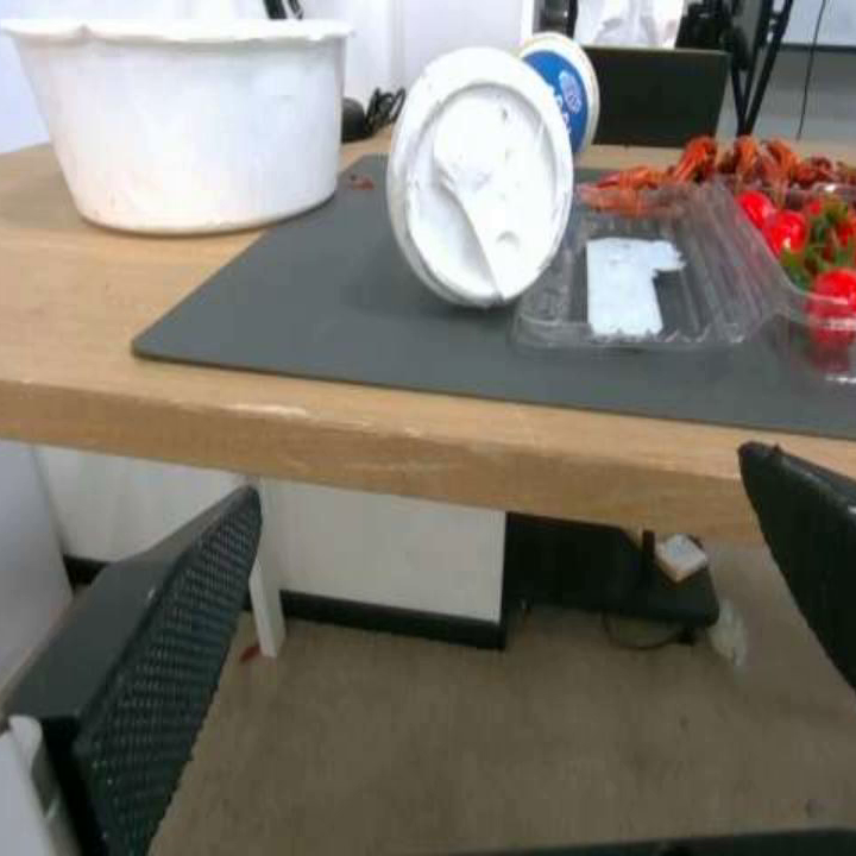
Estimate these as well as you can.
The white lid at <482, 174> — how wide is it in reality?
Approximately 8.5 cm.
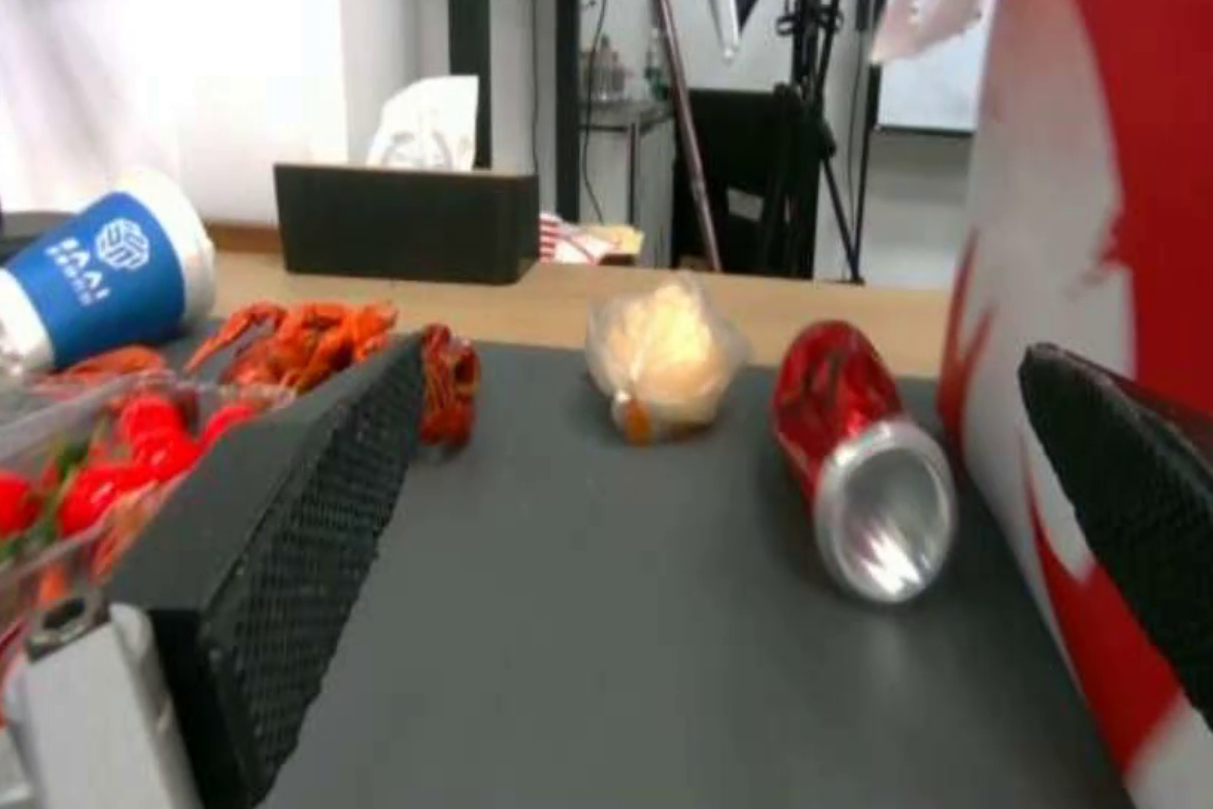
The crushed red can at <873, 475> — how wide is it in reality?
Approximately 5.4 cm.
